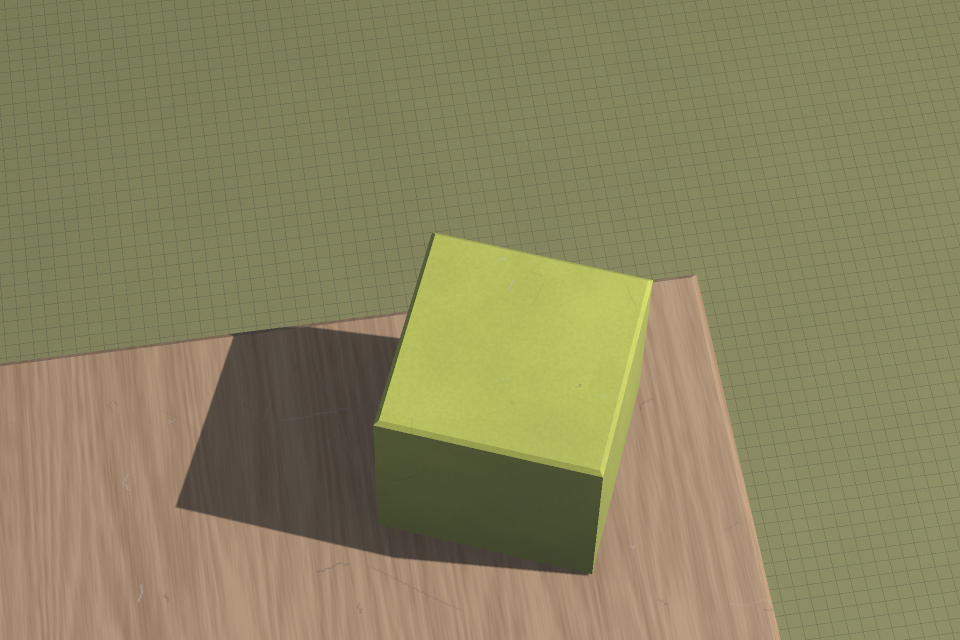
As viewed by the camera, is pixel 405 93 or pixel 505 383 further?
pixel 405 93

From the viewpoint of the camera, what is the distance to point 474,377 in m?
0.612

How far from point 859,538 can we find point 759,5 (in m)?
0.381

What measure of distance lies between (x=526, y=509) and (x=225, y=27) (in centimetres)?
115.3

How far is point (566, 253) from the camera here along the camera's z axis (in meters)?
1.658

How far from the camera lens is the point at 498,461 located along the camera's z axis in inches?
23.89

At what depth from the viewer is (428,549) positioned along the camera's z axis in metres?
0.648

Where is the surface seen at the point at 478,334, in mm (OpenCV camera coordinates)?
(0, 3, 618)

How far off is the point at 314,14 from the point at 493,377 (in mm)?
1158

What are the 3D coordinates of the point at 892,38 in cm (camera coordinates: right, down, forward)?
(26.4, -18.0, 174.2)

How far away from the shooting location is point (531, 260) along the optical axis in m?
0.628

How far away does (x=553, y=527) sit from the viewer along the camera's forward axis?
0.628 meters

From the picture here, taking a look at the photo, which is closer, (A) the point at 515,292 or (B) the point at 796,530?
(A) the point at 515,292

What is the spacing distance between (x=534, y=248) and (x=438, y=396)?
1.052 m

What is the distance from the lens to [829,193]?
5.518 feet

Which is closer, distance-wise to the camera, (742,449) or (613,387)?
(613,387)

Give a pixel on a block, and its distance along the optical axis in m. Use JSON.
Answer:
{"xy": [510, 401], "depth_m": 0.609}

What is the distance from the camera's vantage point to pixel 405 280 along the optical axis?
5.402 ft
